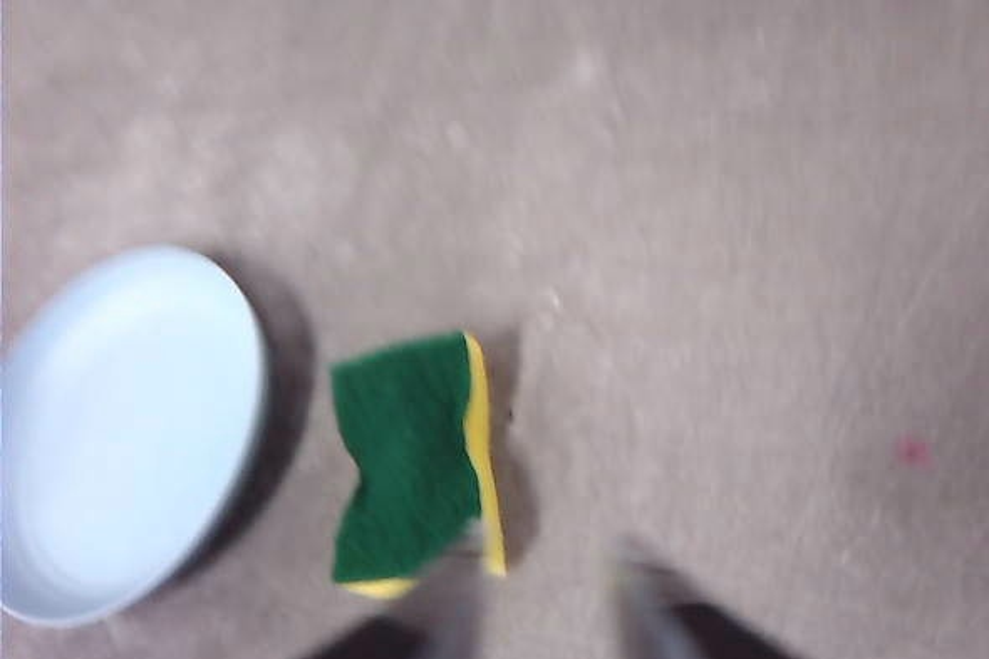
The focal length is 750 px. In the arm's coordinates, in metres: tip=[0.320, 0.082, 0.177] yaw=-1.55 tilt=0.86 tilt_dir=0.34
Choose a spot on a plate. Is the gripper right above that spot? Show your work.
Plate: pixel (136, 381)
Where the gripper would land: (697, 651)
Gap right in the picture ≈ -0.291 m
Gap up in the picture ≈ 0.148 m
Picture right, in the arm's axes = (cos(yaw), sin(yaw)) = (cos(-1.55), sin(-1.55)) = (0.021, -1.000)
Picture up, in the arm's axes = (-sin(yaw), cos(yaw)) = (1.000, 0.021)
Move = gap right · picture right + gap up · picture up = -0.291 · (0.021, -1.000) + 0.148 · (1.000, 0.021) = (0.142, 0.294) m
Goal = tip + move = (0.320, 0.082) + (0.142, 0.294) = (0.462, 0.376) m
Length of the move = √(0.142² + 0.294²) = 0.326 m
Lined up (within 0.02 m)? 0.326 ≥ 0.02, so no
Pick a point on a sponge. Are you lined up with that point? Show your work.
Sponge: pixel (411, 401)
Where the gripper would land: (697, 651)
Gap right in the picture ≈ -0.103 m
Gap up in the picture ≈ 0.096 m
Picture right, in the arm's axes = (cos(yaw), sin(yaw)) = (cos(-1.55), sin(-1.55)) = (0.021, -1.000)
Picture up, in the arm's axes = (-sin(yaw), cos(yaw)) = (1.000, 0.021)
Move = gap right · picture right + gap up · picture up = -0.103 · (0.021, -1.000) + 0.096 · (1.000, 0.021) = (0.094, 0.105) m
Goal = tip + move = (0.320, 0.082) + (0.094, 0.105) = (0.414, 0.187) m
Length of the move = √(0.094² + 0.105²) = 0.141 m
Lined up (within 0.02 m)? 0.141 ≥ 0.02, so no
